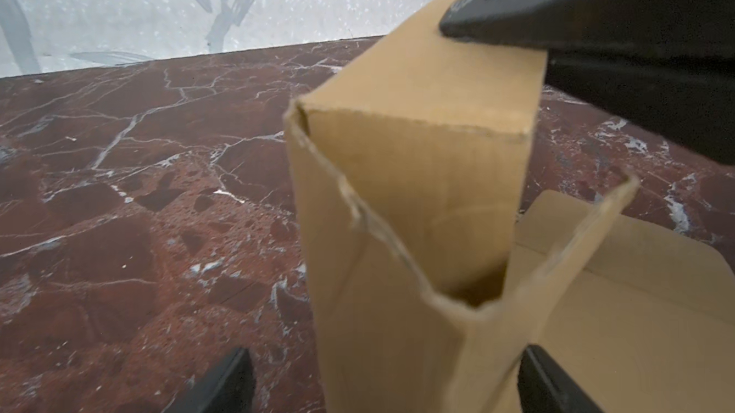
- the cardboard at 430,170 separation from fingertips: 5.3 cm
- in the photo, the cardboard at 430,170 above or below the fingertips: above
